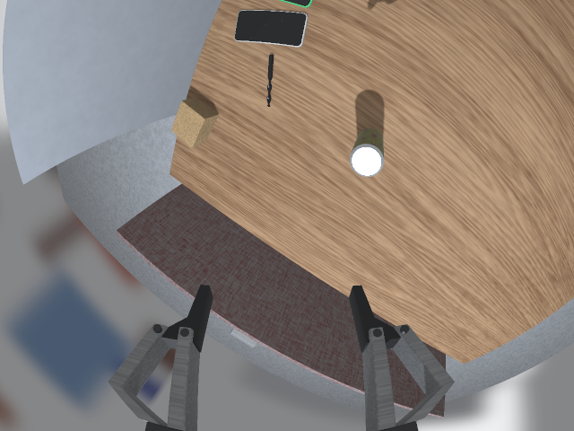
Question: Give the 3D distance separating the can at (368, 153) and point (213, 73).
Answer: roughly 40.4 cm

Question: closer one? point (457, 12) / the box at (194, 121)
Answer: Point (457, 12) sits closer.

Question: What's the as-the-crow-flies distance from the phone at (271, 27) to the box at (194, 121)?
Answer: The distance is about 27.1 cm.

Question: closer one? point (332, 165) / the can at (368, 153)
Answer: The can at (368, 153).

